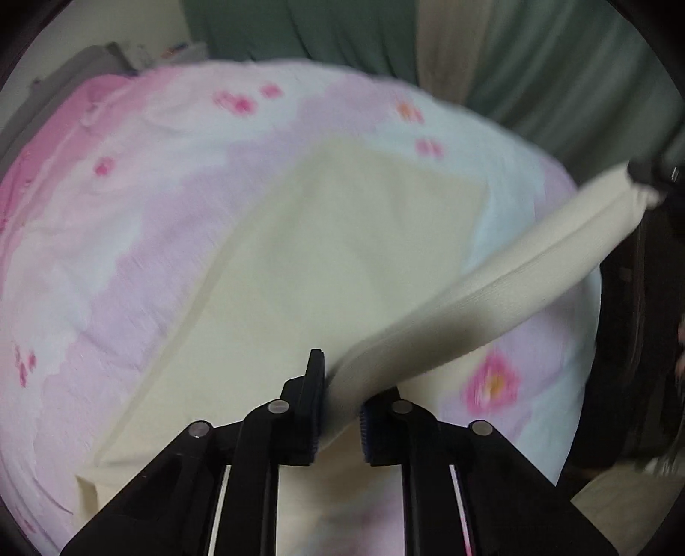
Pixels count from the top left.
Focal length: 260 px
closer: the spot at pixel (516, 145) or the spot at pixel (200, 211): spot at pixel (200, 211)
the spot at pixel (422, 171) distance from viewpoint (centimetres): 30.3
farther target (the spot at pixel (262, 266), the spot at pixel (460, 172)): spot at pixel (460, 172)
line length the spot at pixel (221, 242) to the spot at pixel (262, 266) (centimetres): 5.6
